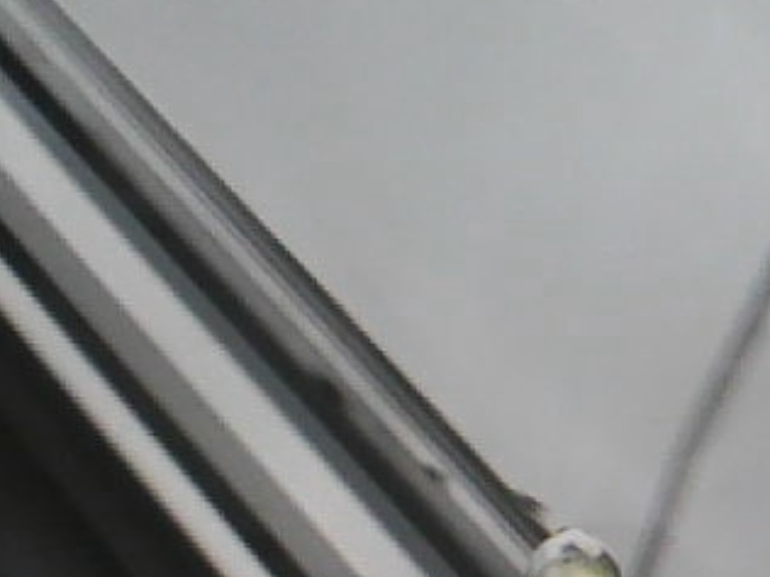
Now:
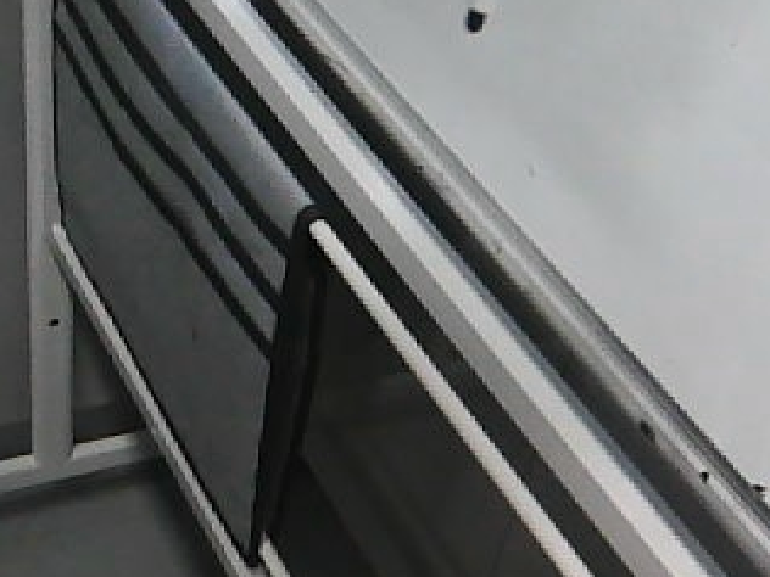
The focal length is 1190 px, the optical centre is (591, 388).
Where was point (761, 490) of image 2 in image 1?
[534, 507]
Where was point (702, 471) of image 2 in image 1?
[430, 464]
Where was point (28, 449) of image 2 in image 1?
out of view
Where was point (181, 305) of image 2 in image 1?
out of view
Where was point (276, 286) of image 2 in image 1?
out of view
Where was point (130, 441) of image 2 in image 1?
out of view
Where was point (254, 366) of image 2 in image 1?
out of view
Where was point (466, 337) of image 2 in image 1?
[42, 234]
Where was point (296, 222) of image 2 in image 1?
out of view
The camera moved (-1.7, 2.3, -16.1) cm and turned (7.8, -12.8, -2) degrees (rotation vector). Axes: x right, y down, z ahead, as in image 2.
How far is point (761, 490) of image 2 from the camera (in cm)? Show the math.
Same point in image 1: (534, 507)
Lens distortion: small
With the camera's turn undone = (534, 507) rotated by (-7.8, 12.8, 2) degrees = (797, 680)
Parallax in y = 680 − 490 = 190 px
Pixels from centre = 680 − 388 = 292 px
Depth = (focal length × move down − pixels from centre × move ahead) / parallax = (1190 × 2.3 − 292 × (-16.1)) / 190 = (2737 − (-4701.2)) / 190 = 7438.2 / 190 = 39.1 cm
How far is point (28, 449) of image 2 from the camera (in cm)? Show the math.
Same point in image 1: out of view, so can't triangulate
Depth ≈ 125.9 cm
